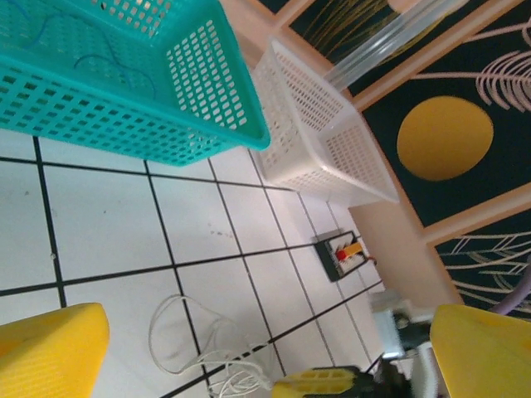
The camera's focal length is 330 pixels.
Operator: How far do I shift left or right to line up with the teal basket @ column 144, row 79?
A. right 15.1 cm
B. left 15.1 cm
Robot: B
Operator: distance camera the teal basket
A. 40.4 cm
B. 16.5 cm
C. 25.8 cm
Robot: A
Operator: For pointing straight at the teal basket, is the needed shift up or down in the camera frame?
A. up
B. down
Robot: A
